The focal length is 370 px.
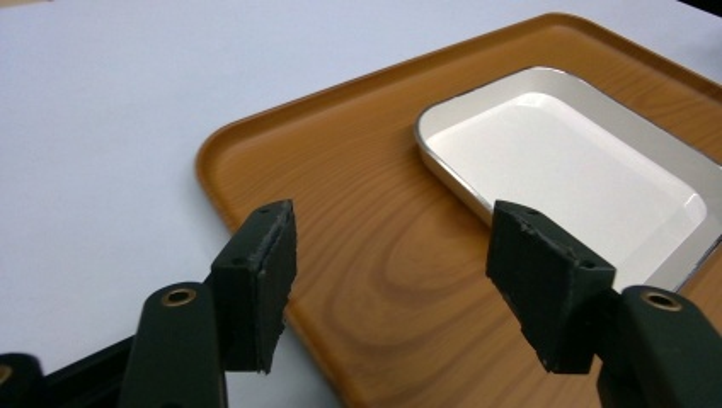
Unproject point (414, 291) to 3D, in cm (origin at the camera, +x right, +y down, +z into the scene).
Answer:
(2.5, 4.1, 17.3)

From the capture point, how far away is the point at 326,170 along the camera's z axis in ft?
0.701

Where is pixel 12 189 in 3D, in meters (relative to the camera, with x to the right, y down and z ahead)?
(-0.183, -0.008, 0.193)

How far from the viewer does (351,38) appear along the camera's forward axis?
0.318m

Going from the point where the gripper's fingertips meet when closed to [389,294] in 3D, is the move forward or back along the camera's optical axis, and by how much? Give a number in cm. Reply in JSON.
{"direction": "forward", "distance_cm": 5.7}

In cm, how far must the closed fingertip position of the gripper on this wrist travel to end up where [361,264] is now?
6.9

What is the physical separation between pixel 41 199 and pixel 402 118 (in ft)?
0.693

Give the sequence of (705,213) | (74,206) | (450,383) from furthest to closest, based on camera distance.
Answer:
(705,213) → (74,206) → (450,383)

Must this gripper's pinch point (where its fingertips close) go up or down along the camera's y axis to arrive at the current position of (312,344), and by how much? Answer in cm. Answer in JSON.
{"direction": "down", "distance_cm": 4.8}

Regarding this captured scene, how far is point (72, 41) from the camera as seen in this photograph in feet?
0.901

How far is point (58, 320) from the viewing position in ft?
0.510

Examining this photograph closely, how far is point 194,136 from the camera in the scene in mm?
229

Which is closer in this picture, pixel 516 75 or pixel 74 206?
pixel 74 206

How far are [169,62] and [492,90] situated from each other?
23.6cm

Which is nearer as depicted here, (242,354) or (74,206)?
(242,354)

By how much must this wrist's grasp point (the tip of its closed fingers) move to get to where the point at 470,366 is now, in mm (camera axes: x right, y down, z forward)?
(36, 61, 41)

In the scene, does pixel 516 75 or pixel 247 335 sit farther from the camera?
pixel 516 75

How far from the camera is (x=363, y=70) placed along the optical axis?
29.1 cm

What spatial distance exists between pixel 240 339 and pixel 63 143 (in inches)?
8.59

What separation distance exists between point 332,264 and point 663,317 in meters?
0.133

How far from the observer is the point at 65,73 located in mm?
252

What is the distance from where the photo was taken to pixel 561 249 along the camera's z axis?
0.244 ft

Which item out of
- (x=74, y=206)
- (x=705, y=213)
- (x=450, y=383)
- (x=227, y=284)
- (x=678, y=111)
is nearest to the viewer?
(x=227, y=284)

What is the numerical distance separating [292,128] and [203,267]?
0.102m

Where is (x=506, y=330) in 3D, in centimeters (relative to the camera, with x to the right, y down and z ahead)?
(6.5, 5.7, 16.6)

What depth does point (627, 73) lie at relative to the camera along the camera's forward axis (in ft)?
1.045
